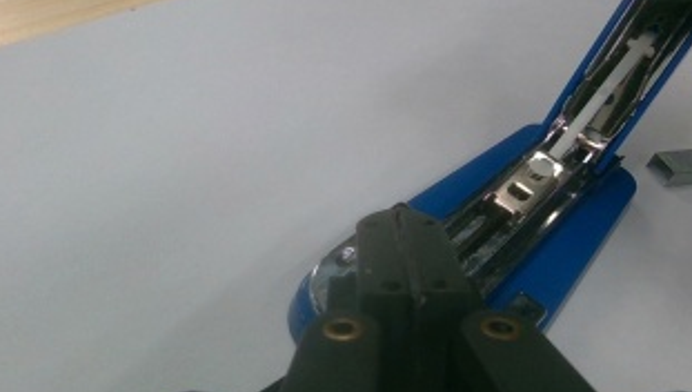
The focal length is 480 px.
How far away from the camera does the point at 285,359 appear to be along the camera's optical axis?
126mm

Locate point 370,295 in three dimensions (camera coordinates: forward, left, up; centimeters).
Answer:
(8.0, -0.4, -1.7)

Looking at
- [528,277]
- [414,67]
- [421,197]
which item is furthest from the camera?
[414,67]

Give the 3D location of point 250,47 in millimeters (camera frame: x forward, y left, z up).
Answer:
(229, 45, 69)

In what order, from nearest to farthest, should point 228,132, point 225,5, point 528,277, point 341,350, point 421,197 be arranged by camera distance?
point 341,350 < point 528,277 < point 421,197 < point 228,132 < point 225,5

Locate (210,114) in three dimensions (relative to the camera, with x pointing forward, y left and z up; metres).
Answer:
(0.192, 0.054, 0.032)

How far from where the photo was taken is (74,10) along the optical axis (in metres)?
0.278

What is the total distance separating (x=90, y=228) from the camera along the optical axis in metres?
0.148

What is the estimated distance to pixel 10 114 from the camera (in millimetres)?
179

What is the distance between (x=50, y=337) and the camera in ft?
0.403

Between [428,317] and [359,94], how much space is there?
0.150 meters

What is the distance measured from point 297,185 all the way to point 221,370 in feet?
0.230

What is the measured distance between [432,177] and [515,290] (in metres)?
0.063

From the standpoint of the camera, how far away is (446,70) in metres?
0.235

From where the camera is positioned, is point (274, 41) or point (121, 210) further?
point (274, 41)

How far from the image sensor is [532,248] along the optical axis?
0.450 ft

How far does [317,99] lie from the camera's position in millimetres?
208

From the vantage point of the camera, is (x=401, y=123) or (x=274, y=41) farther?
(x=274, y=41)

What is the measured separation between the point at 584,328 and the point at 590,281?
19mm

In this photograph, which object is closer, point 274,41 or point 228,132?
point 228,132

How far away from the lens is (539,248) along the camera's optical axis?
0.470 ft

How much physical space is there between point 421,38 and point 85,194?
0.580 ft

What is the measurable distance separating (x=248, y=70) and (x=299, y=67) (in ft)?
0.076
